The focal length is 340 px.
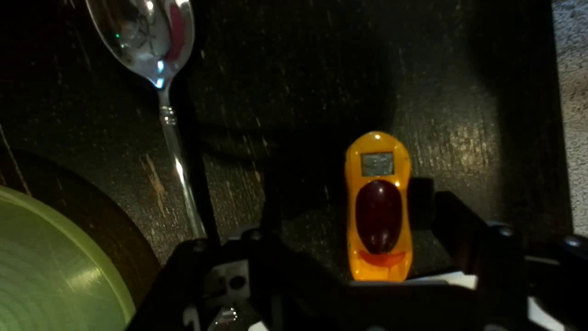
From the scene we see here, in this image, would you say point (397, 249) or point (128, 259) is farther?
point (128, 259)

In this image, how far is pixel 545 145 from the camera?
0.164 m

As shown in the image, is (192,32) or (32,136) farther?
(32,136)

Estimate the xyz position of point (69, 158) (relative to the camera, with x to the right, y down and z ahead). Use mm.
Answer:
(-113, -4, 167)

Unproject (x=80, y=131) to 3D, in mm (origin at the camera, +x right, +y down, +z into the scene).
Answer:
(-105, -18, 165)

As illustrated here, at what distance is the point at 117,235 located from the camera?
17.4 centimetres

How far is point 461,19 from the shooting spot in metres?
0.153

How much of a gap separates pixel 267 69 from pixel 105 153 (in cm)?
9.0

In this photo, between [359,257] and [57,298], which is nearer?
[359,257]

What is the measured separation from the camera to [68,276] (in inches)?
6.92

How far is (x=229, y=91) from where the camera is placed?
0.523 ft

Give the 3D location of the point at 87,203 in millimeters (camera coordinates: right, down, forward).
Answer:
(-106, 18, 171)

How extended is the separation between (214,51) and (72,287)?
143 mm

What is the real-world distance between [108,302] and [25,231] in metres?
0.055

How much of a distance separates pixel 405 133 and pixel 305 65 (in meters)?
0.058

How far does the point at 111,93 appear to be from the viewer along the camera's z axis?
0.528ft

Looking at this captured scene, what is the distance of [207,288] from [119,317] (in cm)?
11.3

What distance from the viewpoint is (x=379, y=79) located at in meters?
0.158

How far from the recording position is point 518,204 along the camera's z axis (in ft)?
0.556

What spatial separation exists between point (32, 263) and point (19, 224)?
0.070 ft

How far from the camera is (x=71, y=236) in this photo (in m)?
0.166
